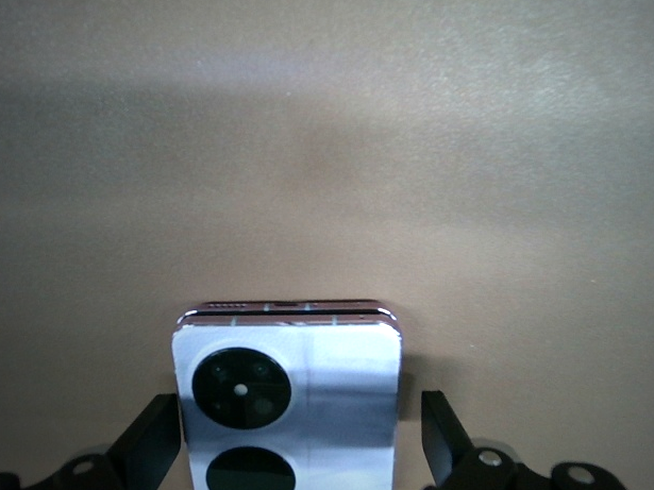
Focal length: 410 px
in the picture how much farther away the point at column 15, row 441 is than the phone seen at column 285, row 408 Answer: 2.7 cm
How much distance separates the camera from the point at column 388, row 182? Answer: 12.5 cm
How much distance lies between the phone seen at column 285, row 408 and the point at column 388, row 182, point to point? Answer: 7.8 cm
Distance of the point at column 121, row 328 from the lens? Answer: 14.1 cm
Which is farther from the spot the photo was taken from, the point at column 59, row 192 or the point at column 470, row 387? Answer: The point at column 470, row 387
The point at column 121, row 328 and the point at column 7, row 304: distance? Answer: 3.9 cm
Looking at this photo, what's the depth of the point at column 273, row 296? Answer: 13.8 cm
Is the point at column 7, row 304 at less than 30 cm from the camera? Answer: Yes
